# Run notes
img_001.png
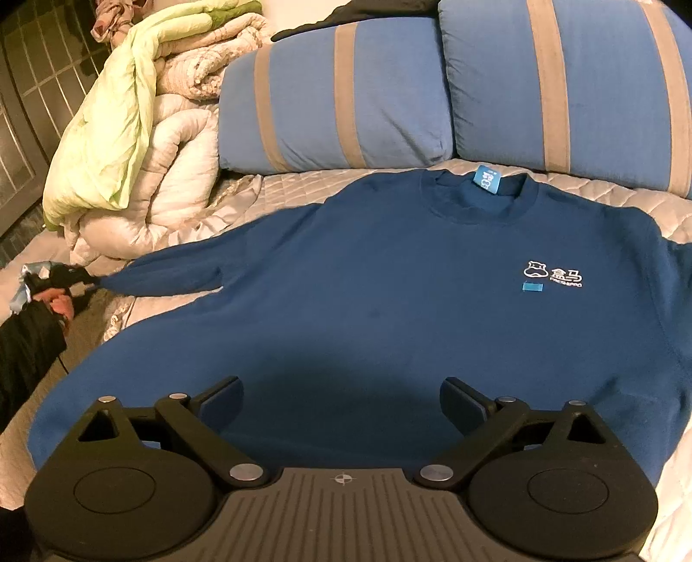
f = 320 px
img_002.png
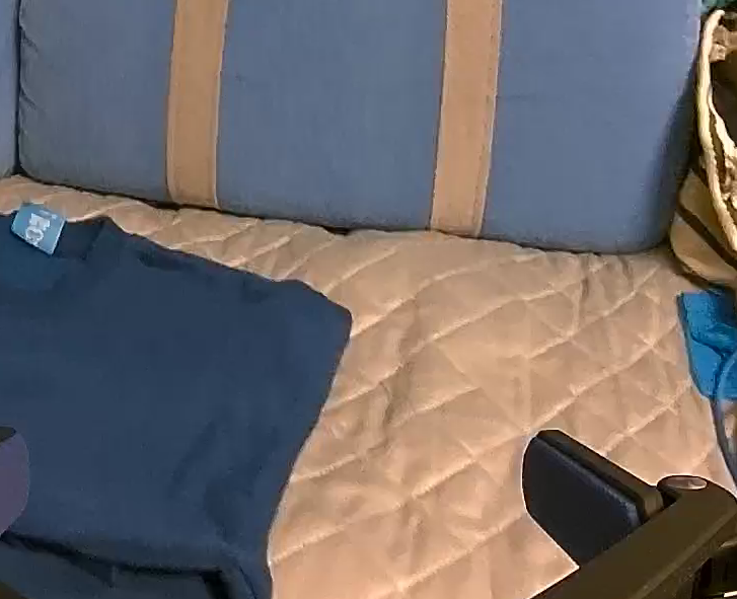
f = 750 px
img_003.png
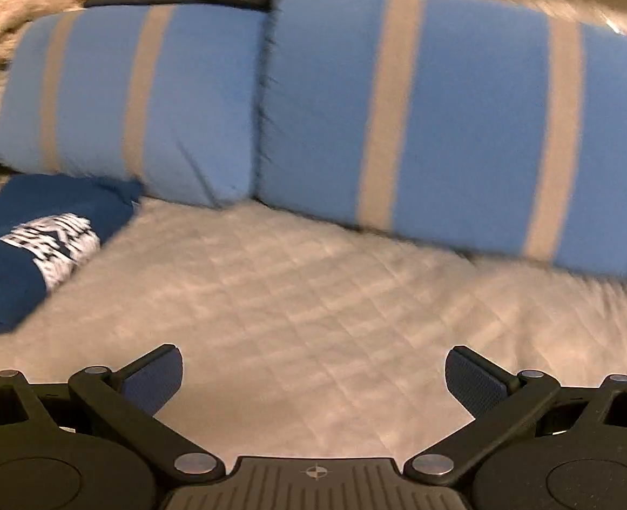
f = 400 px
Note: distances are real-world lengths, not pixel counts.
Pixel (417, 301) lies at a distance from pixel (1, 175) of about 33.0in.
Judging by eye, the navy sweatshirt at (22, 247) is 15.3in from the camera.
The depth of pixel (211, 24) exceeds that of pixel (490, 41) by 4.6in.
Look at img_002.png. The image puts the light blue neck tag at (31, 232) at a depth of 21.1in.
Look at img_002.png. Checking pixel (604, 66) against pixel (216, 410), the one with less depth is pixel (216, 410).
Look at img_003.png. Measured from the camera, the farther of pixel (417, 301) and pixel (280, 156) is pixel (280, 156).
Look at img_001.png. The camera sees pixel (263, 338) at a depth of 11.6in.
